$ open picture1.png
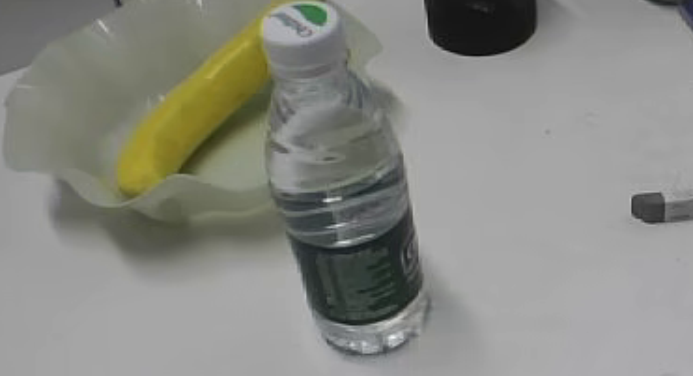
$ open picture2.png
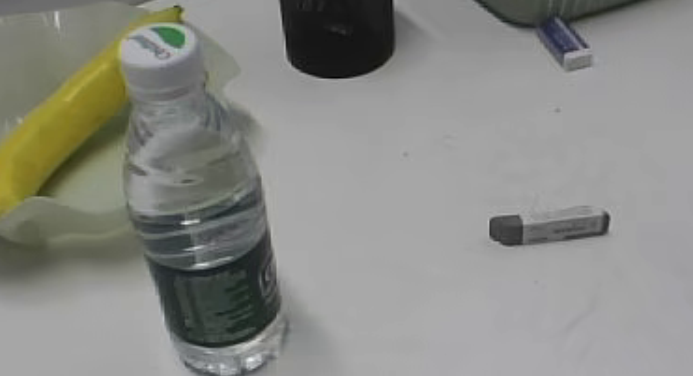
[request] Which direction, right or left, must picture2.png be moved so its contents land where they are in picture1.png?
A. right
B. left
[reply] A.
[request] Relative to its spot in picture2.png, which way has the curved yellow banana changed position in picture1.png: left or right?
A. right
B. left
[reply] A.
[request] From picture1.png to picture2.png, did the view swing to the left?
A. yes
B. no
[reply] B.
